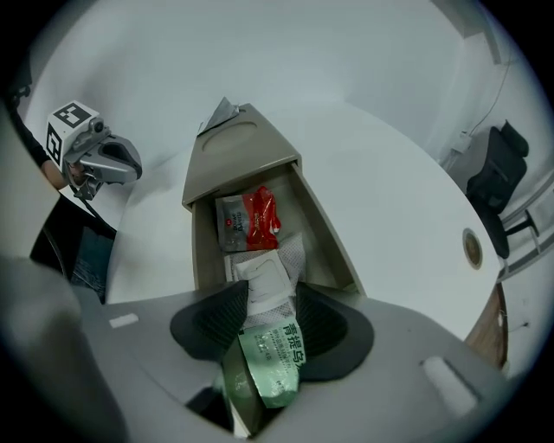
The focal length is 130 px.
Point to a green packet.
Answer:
(275, 358)

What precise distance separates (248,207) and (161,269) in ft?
0.577

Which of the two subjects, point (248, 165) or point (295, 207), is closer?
point (248, 165)

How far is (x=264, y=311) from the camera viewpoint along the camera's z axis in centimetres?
10.2

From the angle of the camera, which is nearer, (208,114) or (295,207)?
(295,207)

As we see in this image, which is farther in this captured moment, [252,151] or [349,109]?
[349,109]

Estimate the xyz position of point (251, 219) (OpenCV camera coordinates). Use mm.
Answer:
(-25, 1, 134)

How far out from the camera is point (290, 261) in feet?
0.381

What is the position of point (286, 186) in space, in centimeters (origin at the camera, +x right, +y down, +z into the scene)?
(1.4, -4.2, 16.5)

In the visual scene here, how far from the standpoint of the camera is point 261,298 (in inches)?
4.23

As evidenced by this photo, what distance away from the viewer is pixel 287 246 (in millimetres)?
121

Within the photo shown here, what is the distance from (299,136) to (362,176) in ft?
0.504

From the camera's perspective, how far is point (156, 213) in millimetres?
221

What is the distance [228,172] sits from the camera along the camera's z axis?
0.375 ft

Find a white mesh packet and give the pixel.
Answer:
(265, 272)

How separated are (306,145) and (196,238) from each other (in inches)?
9.12

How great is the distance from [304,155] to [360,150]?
0.105 metres

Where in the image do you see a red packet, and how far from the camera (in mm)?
[250, 220], 134 mm

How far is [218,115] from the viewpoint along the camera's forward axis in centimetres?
17.4

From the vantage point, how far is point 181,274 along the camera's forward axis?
149mm
